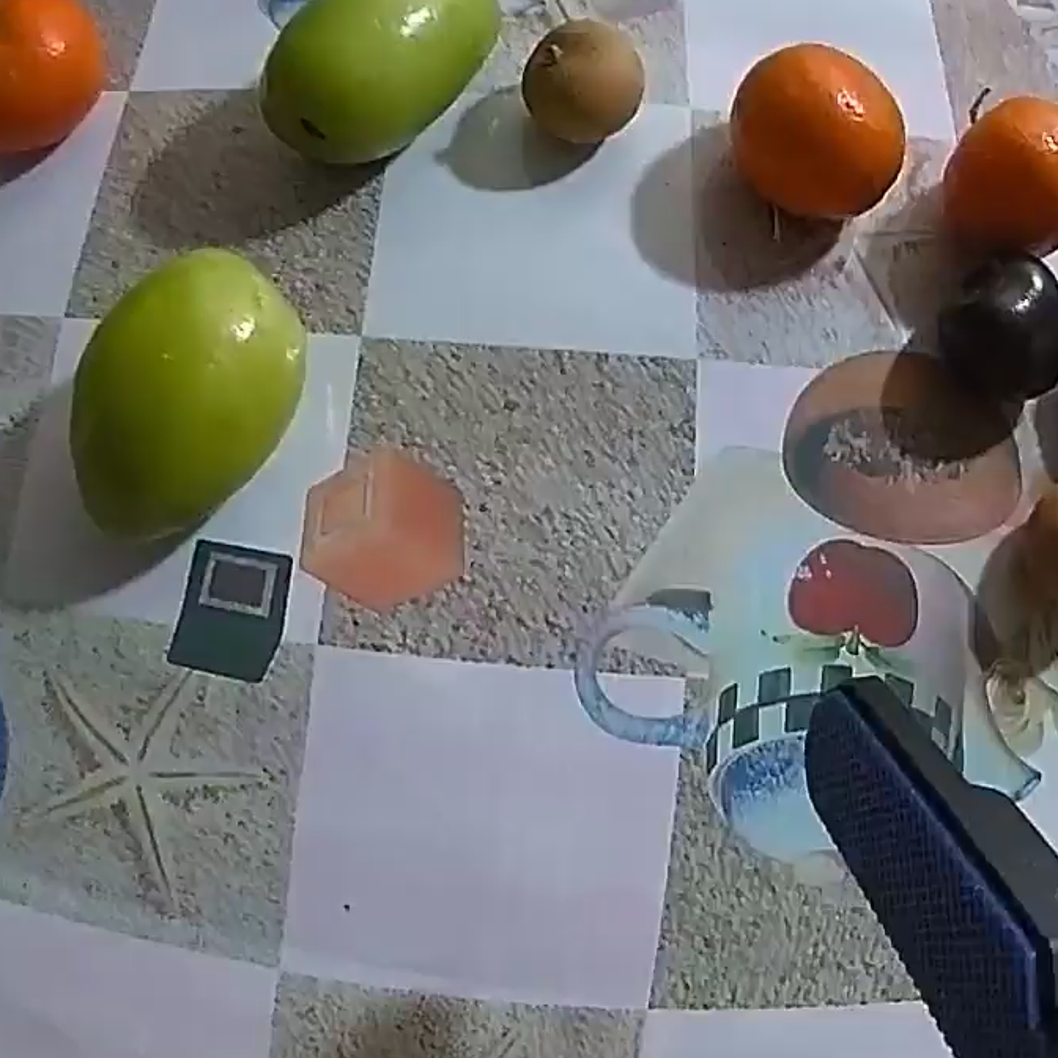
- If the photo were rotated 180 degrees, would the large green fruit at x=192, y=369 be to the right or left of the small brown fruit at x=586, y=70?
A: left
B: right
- B
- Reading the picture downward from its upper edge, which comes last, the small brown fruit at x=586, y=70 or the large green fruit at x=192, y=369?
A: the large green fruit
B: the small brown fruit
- A
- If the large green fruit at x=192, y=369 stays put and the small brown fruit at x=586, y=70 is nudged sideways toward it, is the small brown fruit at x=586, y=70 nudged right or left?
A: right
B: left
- B
